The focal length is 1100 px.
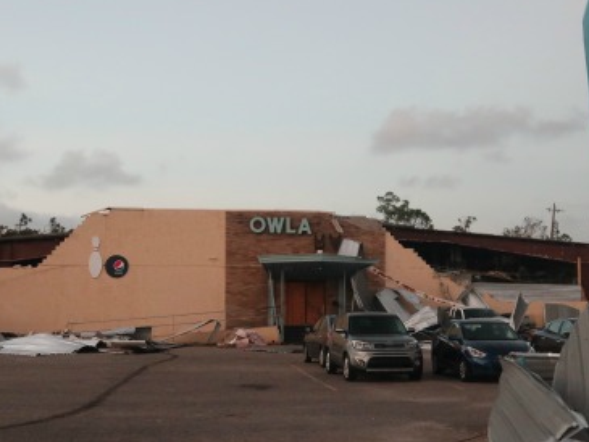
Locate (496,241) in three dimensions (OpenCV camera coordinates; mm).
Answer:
(10571, 1066, 57314)

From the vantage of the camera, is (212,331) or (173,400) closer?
(173,400)

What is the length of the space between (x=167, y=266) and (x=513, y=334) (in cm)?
2226

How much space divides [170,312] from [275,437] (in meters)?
31.0

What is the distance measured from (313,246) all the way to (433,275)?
17.7 feet

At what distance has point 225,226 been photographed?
45439 millimetres

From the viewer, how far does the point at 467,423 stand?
1638 centimetres

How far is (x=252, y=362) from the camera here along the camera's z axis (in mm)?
31767

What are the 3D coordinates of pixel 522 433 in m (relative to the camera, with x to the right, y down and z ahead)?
(2.33, 2.18, 11.26)

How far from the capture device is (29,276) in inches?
1798

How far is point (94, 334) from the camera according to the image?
43646mm

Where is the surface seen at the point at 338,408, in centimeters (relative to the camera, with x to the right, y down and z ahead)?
(73, 312, 1839)

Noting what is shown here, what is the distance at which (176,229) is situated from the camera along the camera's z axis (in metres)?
45.5

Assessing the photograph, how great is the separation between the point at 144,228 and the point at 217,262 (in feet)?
10.8

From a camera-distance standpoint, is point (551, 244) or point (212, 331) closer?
point (212, 331)

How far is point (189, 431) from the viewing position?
15.3m

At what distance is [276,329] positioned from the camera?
4472cm

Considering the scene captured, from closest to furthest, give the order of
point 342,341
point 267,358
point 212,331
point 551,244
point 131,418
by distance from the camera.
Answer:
point 131,418, point 342,341, point 267,358, point 212,331, point 551,244

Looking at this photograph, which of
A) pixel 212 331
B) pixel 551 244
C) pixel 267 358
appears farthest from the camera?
pixel 551 244

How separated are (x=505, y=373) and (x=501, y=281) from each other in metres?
43.6

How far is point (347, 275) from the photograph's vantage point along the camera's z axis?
45.7 meters

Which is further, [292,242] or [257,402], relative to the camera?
[292,242]

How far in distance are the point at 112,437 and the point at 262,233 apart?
103 ft
